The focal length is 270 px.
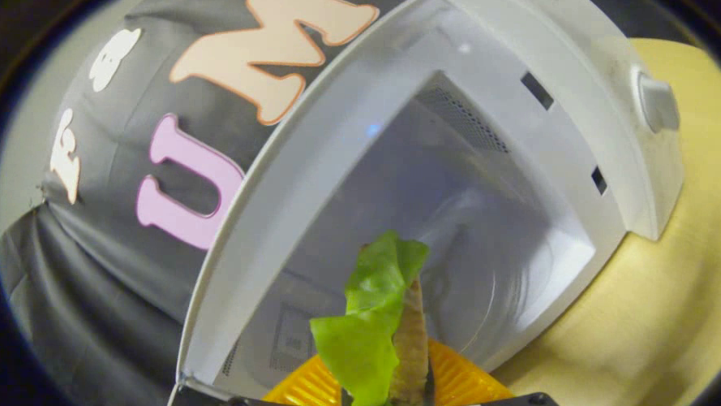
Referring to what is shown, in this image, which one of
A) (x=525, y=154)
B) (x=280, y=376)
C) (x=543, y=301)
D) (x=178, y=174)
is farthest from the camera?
(x=178, y=174)

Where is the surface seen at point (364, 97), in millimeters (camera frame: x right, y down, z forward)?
(1, -43, 88)

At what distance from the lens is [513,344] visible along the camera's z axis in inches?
6.39

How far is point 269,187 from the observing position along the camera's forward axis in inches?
3.72

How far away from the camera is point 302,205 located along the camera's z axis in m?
0.10

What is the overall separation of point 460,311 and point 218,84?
22.68 inches

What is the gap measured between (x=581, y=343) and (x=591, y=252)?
9.3 centimetres

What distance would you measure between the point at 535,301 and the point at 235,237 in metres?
0.22

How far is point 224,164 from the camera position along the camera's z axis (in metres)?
0.47

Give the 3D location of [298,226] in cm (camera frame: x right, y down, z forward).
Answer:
(-2.4, 1.0, 10.0)

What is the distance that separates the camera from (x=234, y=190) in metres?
0.49

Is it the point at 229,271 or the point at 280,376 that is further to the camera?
the point at 280,376

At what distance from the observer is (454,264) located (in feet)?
0.86

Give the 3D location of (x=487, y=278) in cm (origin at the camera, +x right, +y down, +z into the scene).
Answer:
(12.1, 8.1, 21.7)

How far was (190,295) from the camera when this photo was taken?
58.2cm

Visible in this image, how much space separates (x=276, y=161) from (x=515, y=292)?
0.706 ft

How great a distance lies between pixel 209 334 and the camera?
0.371 ft

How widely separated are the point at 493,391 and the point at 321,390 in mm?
66

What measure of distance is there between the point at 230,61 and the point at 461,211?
52.3cm

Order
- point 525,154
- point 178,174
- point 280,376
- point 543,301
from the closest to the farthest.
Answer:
point 525,154 < point 543,301 < point 280,376 < point 178,174

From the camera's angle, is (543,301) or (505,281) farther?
(505,281)

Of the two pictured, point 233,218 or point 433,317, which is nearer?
point 233,218

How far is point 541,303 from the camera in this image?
0.16 m
